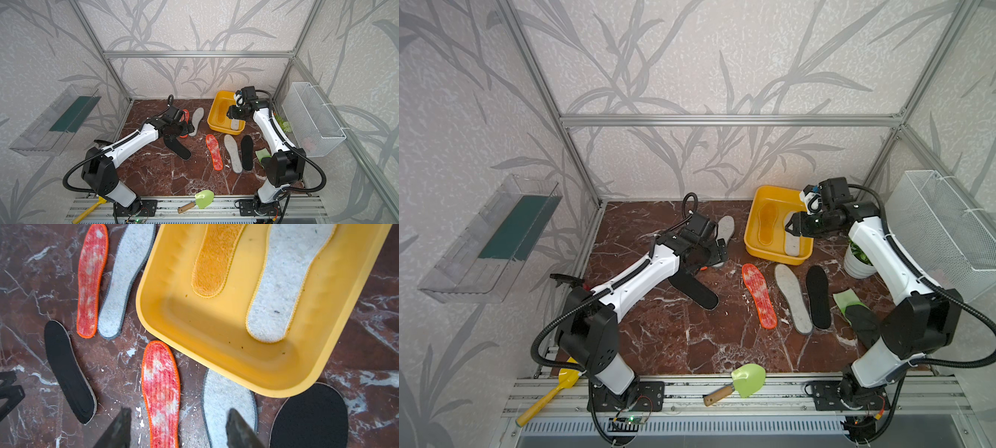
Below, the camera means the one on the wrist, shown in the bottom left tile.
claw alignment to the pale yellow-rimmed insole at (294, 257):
16.7 cm right / 3.5 cm up
